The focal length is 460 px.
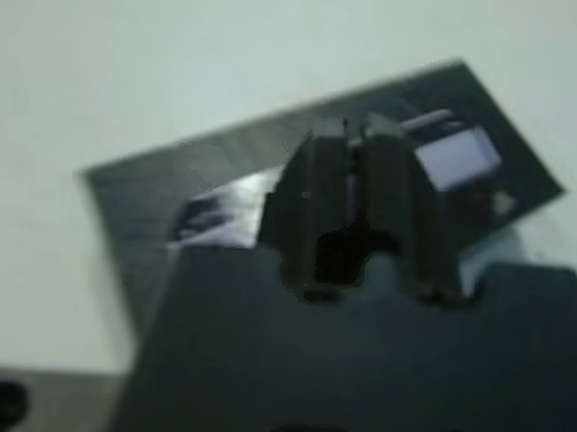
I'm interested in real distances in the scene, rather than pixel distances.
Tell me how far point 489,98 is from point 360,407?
15.5cm

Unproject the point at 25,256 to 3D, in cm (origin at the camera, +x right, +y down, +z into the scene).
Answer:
(-6.7, 1.0, 12.9)

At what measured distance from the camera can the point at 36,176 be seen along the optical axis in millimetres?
140

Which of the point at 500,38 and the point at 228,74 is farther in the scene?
the point at 500,38

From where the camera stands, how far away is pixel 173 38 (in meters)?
0.17

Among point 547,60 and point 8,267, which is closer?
point 8,267

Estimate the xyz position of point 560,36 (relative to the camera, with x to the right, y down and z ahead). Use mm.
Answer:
(129, -85, 201)

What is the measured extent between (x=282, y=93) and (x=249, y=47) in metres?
0.03

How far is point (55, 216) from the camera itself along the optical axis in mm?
135

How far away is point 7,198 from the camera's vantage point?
0.14m

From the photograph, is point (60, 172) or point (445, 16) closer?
point (60, 172)

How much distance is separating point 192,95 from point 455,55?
110mm

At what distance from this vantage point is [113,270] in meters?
0.13

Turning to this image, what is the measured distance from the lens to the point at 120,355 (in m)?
0.12

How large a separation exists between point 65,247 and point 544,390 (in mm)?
120

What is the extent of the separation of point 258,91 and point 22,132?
7.3cm

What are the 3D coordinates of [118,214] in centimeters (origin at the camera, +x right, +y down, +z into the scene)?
(-4.6, -0.1, 13.4)

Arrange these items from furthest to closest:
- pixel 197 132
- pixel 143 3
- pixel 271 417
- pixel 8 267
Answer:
pixel 143 3, pixel 197 132, pixel 8 267, pixel 271 417

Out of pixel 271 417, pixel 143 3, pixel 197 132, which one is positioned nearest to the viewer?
pixel 271 417

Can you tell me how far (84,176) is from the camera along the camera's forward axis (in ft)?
0.46

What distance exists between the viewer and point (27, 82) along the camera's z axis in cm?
15.6

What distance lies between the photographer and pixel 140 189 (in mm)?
137

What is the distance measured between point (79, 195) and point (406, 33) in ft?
0.46
